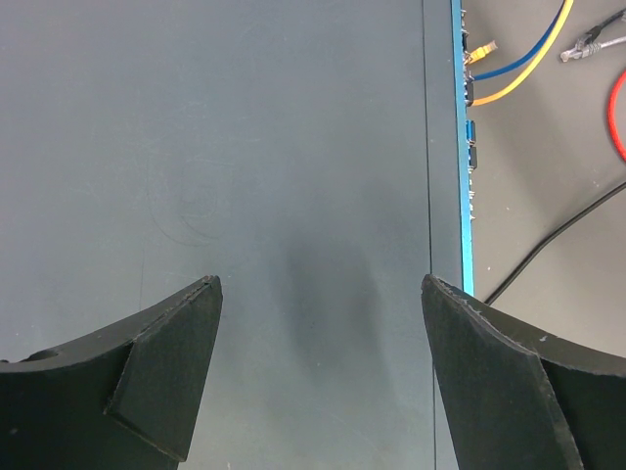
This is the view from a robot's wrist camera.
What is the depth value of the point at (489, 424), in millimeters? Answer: About 89mm.
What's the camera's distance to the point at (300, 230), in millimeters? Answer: About 199mm.
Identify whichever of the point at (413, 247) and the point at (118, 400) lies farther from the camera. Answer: The point at (413, 247).
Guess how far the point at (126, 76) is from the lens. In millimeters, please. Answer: About 220mm.
